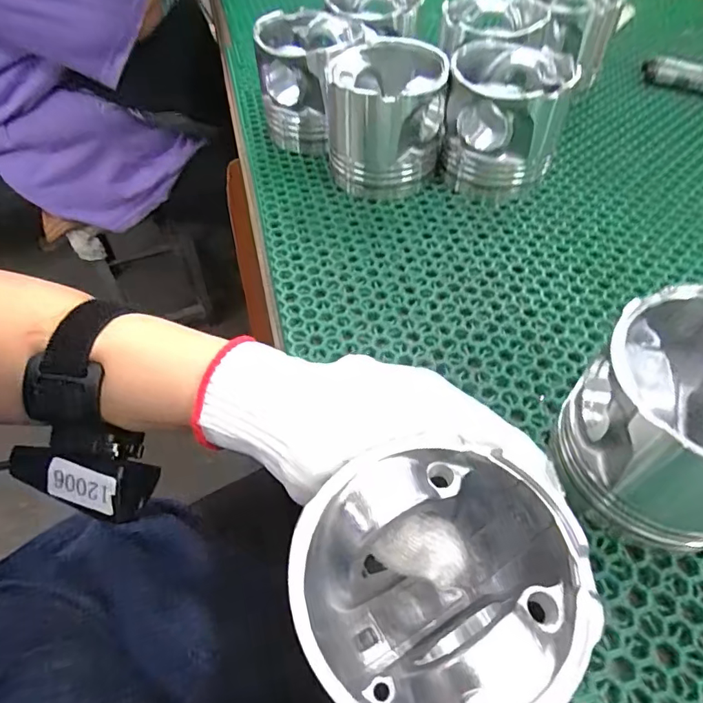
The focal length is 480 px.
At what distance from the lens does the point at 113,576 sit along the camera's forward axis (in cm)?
36.0

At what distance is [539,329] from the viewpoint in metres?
0.320

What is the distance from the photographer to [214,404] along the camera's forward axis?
0.689ft

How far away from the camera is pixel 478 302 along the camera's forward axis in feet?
1.105

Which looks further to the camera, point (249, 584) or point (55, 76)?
point (55, 76)

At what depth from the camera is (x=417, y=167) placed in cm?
39.6

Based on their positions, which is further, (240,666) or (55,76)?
(55,76)

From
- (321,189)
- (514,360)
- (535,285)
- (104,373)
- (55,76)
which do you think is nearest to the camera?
(104,373)

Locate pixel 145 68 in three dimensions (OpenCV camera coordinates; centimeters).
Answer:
(-43.9, -60.3, 103.2)

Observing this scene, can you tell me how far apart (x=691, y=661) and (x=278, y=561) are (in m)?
0.350

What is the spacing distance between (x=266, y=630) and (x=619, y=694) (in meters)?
0.308

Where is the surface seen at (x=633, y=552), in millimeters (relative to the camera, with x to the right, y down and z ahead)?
(137, 98, 235)

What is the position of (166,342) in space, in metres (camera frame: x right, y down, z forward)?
(-0.089, -0.004, 0.232)

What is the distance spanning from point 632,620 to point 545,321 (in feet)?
0.581

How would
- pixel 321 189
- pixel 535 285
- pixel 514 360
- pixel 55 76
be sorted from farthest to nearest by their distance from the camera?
pixel 55 76 → pixel 321 189 → pixel 535 285 → pixel 514 360

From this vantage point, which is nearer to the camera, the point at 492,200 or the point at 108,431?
the point at 108,431

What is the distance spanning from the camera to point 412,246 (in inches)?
14.74

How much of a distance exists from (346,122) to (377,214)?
74mm

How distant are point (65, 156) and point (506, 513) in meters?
0.825

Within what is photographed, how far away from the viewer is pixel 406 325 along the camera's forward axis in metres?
0.327

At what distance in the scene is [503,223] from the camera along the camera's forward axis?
386mm

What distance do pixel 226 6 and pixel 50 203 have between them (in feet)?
1.529

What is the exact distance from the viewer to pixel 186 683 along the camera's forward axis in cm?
33.7
